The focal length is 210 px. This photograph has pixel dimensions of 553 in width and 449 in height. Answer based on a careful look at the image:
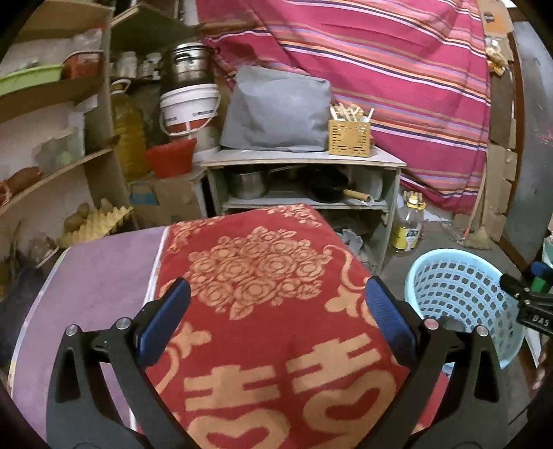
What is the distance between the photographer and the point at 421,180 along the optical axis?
105.3 centimetres

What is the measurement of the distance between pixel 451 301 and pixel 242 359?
0.418 m

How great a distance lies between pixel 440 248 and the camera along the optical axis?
1055 millimetres

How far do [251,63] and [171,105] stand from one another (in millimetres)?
458

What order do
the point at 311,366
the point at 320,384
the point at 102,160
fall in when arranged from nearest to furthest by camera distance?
the point at 320,384, the point at 311,366, the point at 102,160

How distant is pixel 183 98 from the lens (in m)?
0.772

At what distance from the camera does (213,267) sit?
339 mm

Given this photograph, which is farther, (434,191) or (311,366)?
(434,191)

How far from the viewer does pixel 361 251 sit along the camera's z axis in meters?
1.018

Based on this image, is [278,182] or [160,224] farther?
[278,182]

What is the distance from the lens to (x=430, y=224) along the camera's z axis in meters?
1.277

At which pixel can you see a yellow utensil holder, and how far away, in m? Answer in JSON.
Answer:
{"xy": [349, 136], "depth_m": 0.695}

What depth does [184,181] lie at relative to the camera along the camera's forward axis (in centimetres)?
68.4

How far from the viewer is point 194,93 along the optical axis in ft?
2.555

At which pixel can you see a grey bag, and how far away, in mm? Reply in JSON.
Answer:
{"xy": [276, 110], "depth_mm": 736}

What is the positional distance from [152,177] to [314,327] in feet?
2.749

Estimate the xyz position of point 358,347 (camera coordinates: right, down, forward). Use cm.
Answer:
(9.3, 14.4, 19.7)

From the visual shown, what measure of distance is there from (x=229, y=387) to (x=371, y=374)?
0.148 m

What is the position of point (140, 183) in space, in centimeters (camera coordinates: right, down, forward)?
(-53.5, -14.4, 71.0)
